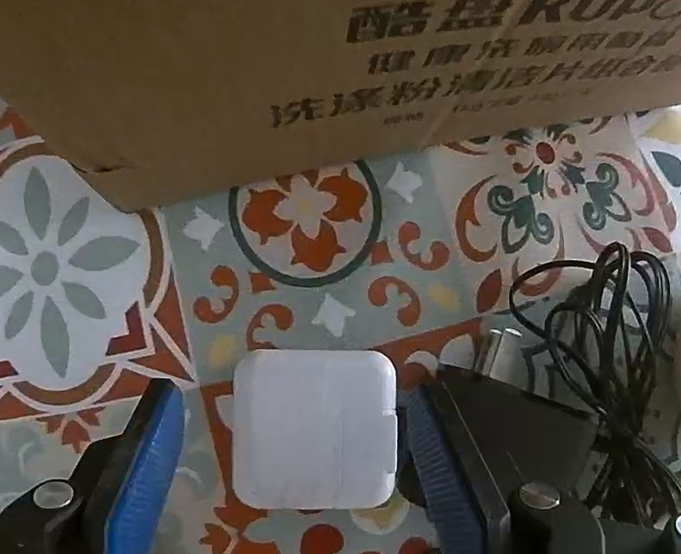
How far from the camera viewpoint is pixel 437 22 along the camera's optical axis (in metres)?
0.096

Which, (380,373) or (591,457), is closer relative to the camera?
(380,373)

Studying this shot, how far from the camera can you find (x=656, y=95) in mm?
171

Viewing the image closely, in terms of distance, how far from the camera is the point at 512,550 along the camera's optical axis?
0.233 ft

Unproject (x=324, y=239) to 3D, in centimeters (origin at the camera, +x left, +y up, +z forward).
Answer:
(0.5, 1.2, 17.6)

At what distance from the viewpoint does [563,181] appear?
0.188 metres

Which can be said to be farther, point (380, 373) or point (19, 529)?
point (380, 373)

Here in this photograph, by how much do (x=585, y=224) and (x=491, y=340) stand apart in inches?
2.31

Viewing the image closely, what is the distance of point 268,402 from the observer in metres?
0.139

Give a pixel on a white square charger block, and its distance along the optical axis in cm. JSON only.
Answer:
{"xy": [314, 428], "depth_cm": 13.9}

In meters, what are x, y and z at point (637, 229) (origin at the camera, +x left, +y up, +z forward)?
(-0.115, 0.017, 0.188)

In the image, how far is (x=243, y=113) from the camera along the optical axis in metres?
0.117

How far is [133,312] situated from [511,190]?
13.5cm

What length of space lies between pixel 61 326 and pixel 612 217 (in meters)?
0.201

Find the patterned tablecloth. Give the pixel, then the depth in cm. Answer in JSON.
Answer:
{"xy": [54, 273], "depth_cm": 16.6}

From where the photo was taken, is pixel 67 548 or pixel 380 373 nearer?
pixel 67 548

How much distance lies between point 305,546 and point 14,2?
164 mm

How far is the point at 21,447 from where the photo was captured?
0.156 meters

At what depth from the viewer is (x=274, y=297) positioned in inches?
6.77
